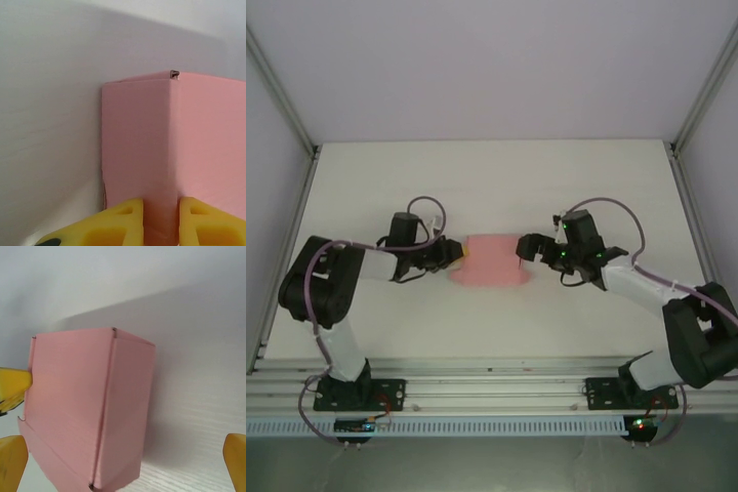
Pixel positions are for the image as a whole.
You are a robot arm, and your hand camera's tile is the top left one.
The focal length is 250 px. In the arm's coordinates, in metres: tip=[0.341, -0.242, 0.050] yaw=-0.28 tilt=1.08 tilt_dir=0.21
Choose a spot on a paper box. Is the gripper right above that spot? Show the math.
Paper box: at (230, 151)
Going straight down, the gripper lands at: (156, 212)
Error right in the picture ≈ 0.049 m
Error up in the picture ≈ 0.016 m
Picture right, in the arm's axes = (cos(yaw), sin(yaw)) = (cos(-0.28), sin(-0.28)) = (0.961, -0.276)
Picture up, in the arm's axes = (-sin(yaw), cos(yaw)) = (0.276, 0.961)
Move = error right × picture right + error up × picture up = 0.049 × (0.961, -0.276) + 0.016 × (0.276, 0.961) = (0.052, 0.002) m
Goal = tip + move = (0.341, -0.242) + (0.052, 0.002) = (0.393, -0.240) m
Distance to move = √(0.052² + 0.002²) = 0.052 m
Lined up (within 0.02 m)? 0.052 ≥ 0.02, so no
